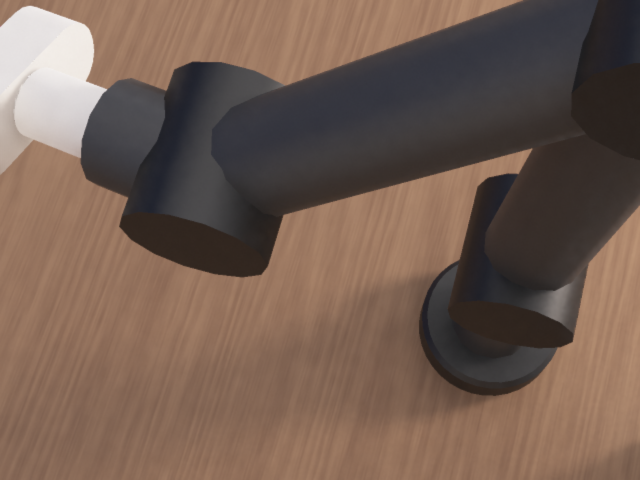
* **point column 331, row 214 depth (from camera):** 96.4 centimeters
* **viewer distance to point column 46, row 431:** 89.8 centimeters
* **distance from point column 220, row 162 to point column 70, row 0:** 50.8 centimeters
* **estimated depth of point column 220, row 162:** 59.1 centimeters
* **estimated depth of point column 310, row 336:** 92.7 centimeters
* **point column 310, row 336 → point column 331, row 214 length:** 10.9 centimeters
